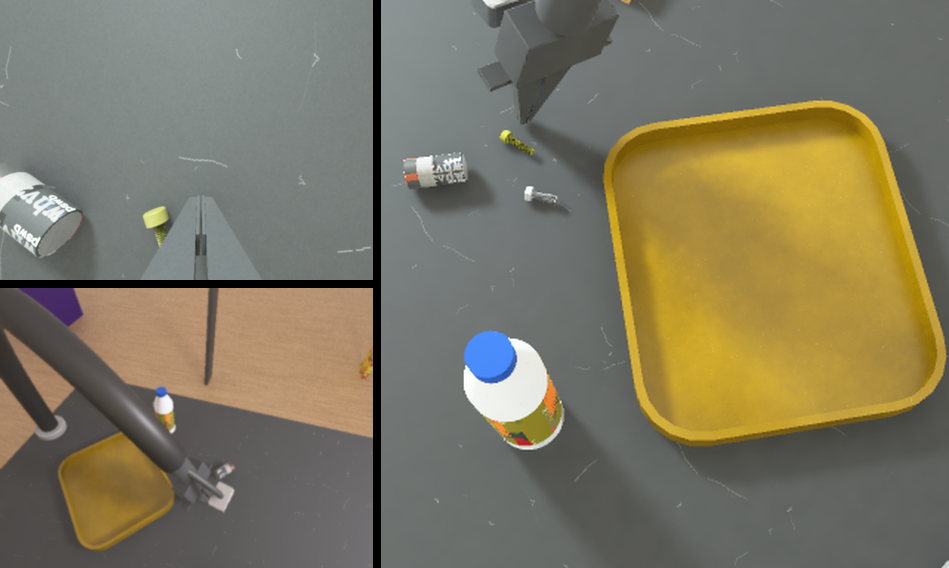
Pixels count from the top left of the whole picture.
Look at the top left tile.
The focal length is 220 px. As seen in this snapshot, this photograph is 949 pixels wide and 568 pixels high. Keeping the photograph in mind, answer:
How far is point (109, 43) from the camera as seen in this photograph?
124mm

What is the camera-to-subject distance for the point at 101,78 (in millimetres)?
126

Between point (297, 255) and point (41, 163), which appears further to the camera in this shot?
point (41, 163)

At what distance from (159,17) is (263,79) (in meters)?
0.063

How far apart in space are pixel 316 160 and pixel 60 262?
0.149m

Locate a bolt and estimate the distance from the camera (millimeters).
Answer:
(157, 223), 105 millimeters

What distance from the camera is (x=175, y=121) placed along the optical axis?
113mm

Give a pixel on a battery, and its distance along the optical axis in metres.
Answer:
(23, 208), 0.111 metres

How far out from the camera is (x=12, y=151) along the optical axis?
144 mm

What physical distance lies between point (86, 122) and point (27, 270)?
98mm

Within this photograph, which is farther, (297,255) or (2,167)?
(2,167)

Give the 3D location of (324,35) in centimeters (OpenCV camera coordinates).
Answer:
(6.0, -4.6, 9.3)

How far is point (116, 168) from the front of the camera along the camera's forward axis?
0.404 feet

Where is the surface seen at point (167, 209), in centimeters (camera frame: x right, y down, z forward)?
(-0.9, 3.6, 11.5)

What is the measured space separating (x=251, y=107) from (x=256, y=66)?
0.064 feet

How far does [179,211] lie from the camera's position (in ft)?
0.370

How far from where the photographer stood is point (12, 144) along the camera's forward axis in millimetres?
144

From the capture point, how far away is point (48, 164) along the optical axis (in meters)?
0.136

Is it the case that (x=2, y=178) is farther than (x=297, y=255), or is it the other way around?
(x=2, y=178)
